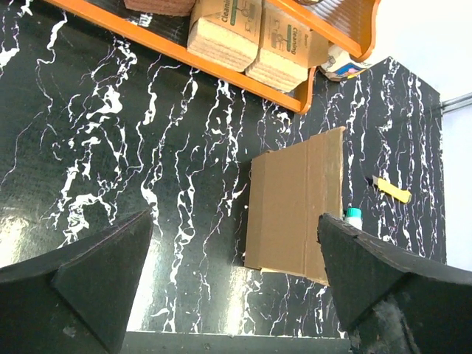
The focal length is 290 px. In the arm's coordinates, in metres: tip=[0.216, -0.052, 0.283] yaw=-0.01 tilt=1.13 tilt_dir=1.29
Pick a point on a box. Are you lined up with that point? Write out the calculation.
Box: at (297, 178)
Spot straight below the gripper: (135, 227)
Error right in the picture ≈ 0.184 m
Error up in the picture ≈ 0.067 m
Picture right, in the arm's axes = (cos(yaw), sin(yaw)) = (cos(-0.01), sin(-0.01)) = (1.000, -0.010)
Picture up, in the arm's axes = (-sin(yaw), cos(yaw)) = (0.010, 1.000)
Move = error right × picture right + error up × picture up = 0.184 × (1.000, -0.010) + 0.067 × (0.010, 1.000) = (0.185, 0.065) m
Target = tip + move = (0.216, -0.052) + (0.185, 0.065) = (0.401, 0.013) m
Length of the move = √(0.185² + 0.065²) = 0.196 m
Lined up (within 0.02 m)? 0.196 ≥ 0.02, so no
